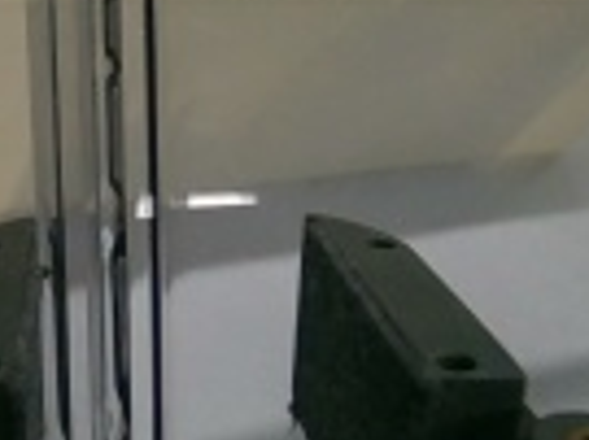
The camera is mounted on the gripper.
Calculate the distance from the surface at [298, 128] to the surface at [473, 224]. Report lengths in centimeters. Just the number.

8.2

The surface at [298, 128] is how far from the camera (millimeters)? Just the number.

253

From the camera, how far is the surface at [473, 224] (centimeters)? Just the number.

31.1

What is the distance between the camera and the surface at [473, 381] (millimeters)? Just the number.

75

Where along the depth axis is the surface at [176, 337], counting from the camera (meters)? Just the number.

0.228

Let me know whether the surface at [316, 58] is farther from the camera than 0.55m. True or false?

False

